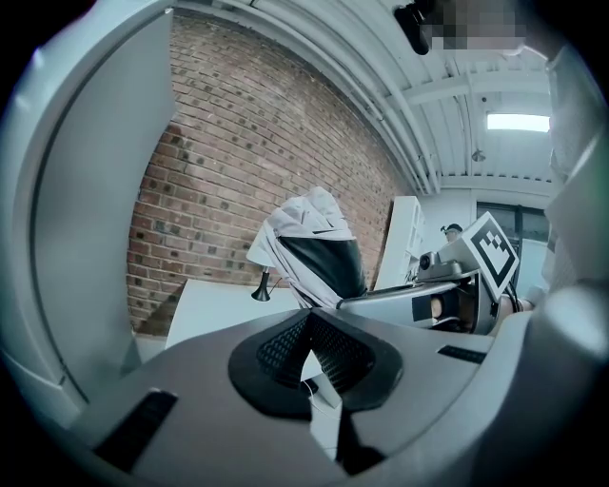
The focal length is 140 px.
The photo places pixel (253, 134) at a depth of twenty-six inches.
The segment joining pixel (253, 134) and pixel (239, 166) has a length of eight inches.
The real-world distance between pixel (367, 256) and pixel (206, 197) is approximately fifty-nine inches.
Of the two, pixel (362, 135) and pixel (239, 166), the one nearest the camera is pixel (239, 166).
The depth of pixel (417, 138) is forty-five inches.
